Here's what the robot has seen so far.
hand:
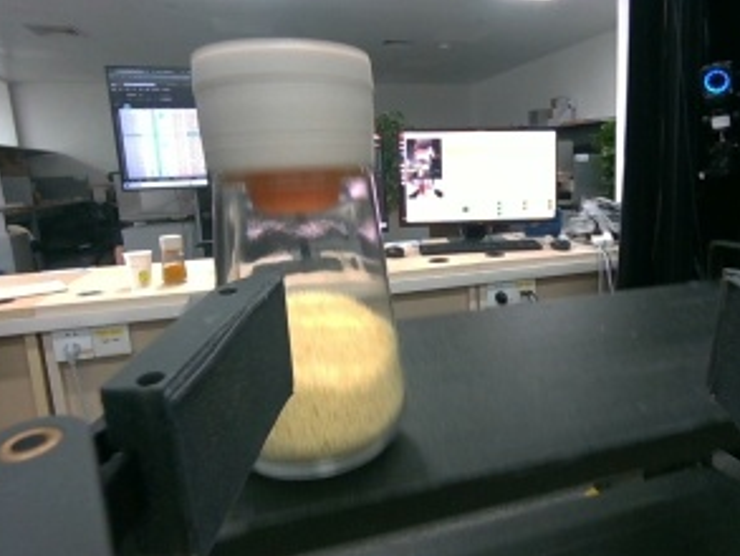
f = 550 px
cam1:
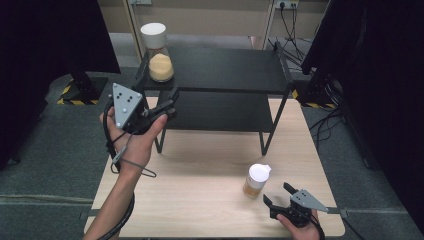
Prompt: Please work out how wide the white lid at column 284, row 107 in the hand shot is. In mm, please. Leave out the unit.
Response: 35

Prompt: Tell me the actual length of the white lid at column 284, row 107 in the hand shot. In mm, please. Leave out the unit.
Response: 52

